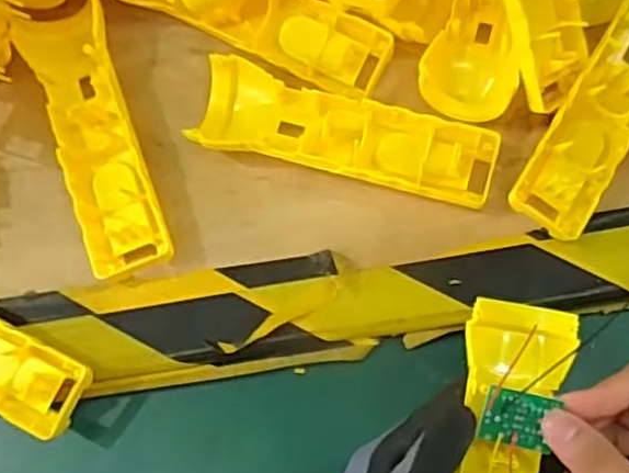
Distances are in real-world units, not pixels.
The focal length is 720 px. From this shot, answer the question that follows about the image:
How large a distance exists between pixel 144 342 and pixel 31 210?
10.6cm

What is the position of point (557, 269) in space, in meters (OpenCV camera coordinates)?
(0.130, 0.017, 0.371)

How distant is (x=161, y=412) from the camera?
39.8 cm

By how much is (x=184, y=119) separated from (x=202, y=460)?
0.630 ft

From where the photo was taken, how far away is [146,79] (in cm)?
45.1

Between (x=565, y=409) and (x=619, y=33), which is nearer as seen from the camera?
(x=565, y=409)

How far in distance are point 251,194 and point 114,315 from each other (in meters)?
0.10

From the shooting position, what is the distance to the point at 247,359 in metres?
0.39

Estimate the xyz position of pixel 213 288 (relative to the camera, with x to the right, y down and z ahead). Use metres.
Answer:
(-0.053, 0.029, 0.398)

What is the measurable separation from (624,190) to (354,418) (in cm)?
19.1

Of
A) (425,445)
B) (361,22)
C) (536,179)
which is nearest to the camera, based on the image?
(425,445)

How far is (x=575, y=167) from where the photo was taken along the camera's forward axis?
378 mm

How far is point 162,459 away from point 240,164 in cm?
16.7

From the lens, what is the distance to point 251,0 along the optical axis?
1.462 feet

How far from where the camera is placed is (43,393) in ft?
1.26

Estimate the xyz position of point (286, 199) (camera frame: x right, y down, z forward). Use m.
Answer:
(-0.013, -0.018, 0.409)

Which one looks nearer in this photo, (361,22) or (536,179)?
(536,179)

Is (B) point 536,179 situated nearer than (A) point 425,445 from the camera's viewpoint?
No

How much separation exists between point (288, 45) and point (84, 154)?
12.7 cm

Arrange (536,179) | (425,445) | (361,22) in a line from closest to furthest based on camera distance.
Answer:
(425,445), (536,179), (361,22)

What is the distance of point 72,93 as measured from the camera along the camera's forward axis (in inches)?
17.46

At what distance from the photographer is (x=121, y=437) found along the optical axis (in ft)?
1.30

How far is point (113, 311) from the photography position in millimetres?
405
